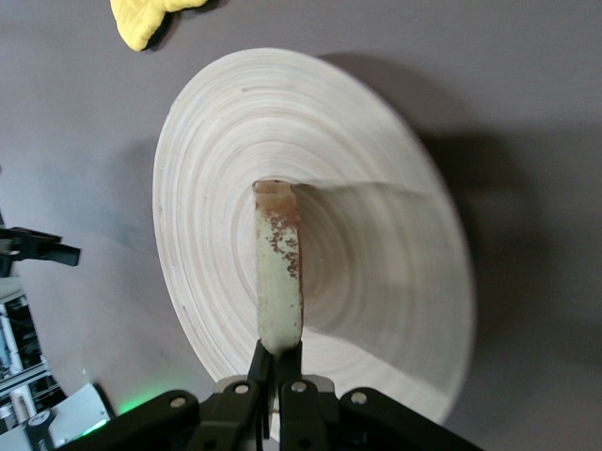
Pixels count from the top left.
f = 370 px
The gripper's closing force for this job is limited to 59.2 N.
Input: Now determine: the plate near column 376, row 282 or the spot at pixel column 72, row 70, which is farther from the camera? Reply in plain English.
Output: I think the spot at pixel column 72, row 70.
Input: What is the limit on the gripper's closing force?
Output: The closing force is limited to 59.2 N.
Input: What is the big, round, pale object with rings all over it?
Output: It is a plate with a pale, ringed pattern.
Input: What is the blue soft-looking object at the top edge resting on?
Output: It's yellow, not blue, and rests on the grey surface.
Input: What's farther from the viewpoint: the spot at pixel column 263, row 144 or the toast near column 279, row 273? Reply in plain English.
Output: The spot at pixel column 263, row 144, by depth.
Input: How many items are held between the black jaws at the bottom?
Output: There is one item held between the jaws.
Input: What is the range offset of the spot at pixel column 281, row 156 behind the spot at pixel column 356, row 143? Reply in plain English.
Output: The spot at pixel column 281, row 156 sits 5cm further back.
